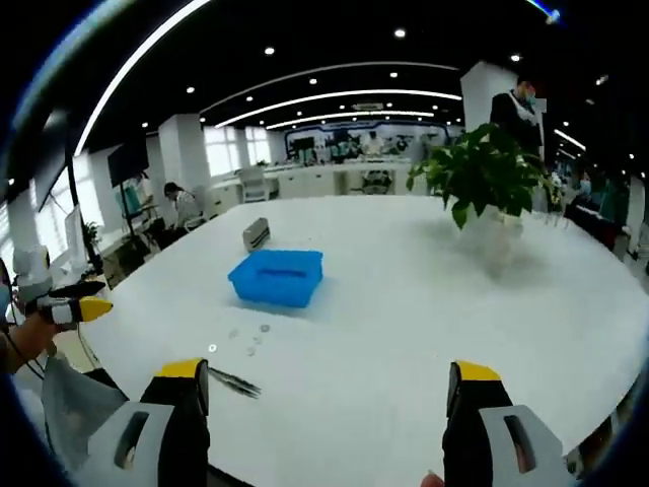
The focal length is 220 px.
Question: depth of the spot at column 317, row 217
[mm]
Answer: 794 mm

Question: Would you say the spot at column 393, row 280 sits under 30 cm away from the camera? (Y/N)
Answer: N

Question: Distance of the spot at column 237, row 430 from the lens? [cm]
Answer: 17.4 cm

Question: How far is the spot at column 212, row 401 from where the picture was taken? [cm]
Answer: 20.5 cm

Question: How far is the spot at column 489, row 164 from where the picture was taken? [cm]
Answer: 33.0 cm

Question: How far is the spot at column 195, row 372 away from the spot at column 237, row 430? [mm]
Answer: 183 mm

